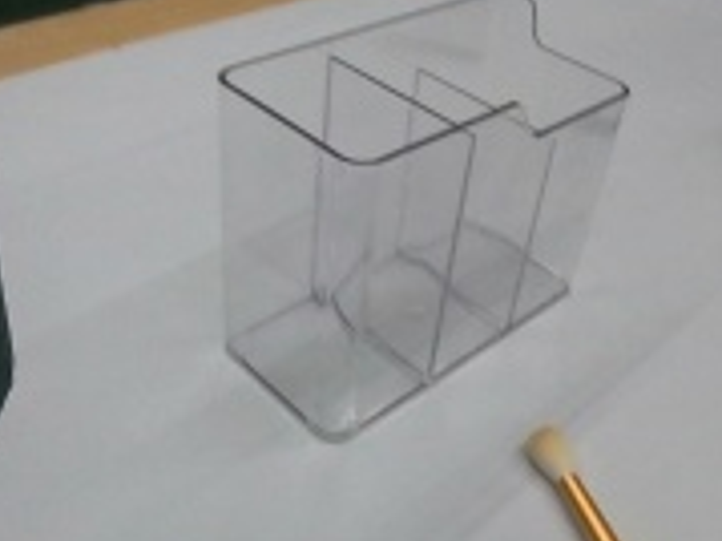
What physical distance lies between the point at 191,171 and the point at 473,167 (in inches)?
7.17

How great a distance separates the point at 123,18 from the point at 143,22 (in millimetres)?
14

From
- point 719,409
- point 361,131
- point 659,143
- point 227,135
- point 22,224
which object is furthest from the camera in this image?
point 659,143

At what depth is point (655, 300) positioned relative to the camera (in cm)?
34.3

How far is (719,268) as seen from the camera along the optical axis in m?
0.36

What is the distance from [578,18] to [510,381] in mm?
360

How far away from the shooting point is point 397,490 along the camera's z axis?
261 millimetres

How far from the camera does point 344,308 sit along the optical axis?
0.24 metres

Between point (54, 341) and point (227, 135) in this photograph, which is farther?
point (54, 341)

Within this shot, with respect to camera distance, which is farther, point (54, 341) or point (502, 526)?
point (54, 341)

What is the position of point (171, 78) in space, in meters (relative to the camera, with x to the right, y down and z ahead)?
(-0.099, -0.100, 0.457)

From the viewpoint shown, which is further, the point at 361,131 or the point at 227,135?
the point at 361,131

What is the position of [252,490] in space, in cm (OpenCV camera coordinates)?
(-3.1, 6.4, 25.7)

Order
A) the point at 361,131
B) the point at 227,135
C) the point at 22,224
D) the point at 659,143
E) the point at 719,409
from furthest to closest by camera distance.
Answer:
the point at 659,143 → the point at 22,224 → the point at 719,409 → the point at 361,131 → the point at 227,135

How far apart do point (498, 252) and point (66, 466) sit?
0.476 feet

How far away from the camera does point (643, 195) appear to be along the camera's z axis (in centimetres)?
40.4

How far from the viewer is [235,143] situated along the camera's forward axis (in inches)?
9.67

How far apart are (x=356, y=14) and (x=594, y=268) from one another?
0.27 metres

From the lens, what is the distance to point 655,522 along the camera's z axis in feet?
0.85

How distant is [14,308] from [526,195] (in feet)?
0.59

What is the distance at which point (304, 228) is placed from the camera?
0.783ft

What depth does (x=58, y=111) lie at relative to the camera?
421mm

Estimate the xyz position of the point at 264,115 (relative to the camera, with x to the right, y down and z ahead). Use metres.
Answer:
(-0.025, -0.041, 0.228)
